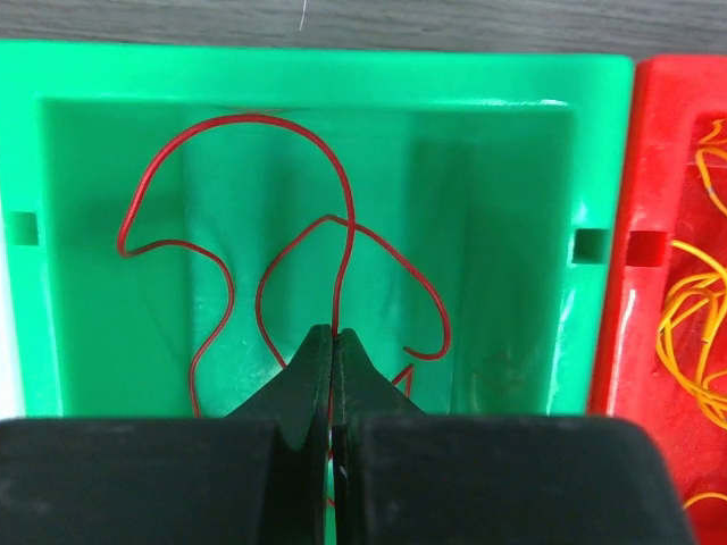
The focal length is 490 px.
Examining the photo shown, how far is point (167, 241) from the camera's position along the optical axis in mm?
151

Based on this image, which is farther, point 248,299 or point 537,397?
point 248,299

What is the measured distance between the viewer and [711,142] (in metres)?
0.16

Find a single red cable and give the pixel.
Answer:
(245, 117)

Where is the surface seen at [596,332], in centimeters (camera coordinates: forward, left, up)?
(10.1, -4.7, -1.2)

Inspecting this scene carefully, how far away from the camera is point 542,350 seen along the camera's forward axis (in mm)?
104

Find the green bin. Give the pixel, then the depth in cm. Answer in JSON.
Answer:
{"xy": [307, 74], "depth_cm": 9.0}

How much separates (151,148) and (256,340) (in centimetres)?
7.8

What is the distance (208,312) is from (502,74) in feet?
0.42

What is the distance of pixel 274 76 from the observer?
0.295 ft

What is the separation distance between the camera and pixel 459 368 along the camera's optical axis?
0.17 metres

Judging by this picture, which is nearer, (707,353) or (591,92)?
(591,92)

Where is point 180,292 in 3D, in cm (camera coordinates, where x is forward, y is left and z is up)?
(16.4, 6.2, -0.7)

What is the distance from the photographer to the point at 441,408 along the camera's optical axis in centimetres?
18.5

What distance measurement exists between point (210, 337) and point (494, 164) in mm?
113

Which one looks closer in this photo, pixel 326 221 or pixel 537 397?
pixel 537 397

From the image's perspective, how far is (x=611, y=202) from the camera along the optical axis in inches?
3.76

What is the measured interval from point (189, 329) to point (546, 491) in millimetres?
161

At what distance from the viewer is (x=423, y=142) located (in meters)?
0.17
